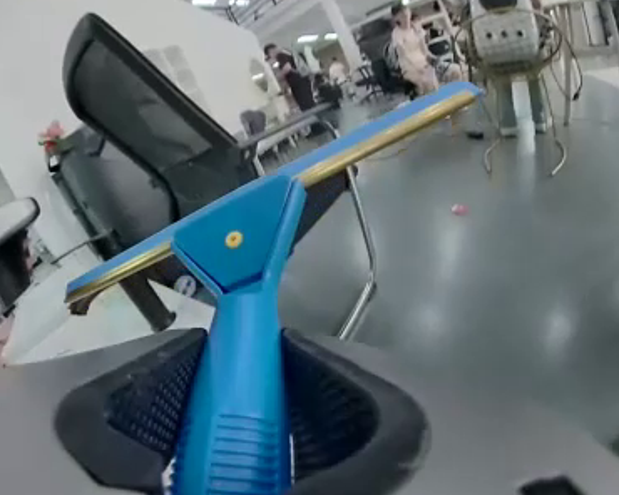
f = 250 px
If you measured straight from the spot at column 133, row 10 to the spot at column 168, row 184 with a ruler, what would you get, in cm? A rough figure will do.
I get 302 centimetres.
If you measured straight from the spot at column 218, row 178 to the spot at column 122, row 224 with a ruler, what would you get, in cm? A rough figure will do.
I get 91 centimetres.
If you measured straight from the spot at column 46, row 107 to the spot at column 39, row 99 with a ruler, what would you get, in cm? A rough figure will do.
I get 10 centimetres.
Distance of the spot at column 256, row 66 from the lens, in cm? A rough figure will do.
355 centimetres or so.
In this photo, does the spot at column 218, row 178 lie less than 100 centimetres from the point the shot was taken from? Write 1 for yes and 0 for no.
1
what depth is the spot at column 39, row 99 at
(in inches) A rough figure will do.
Looks like 36 inches.
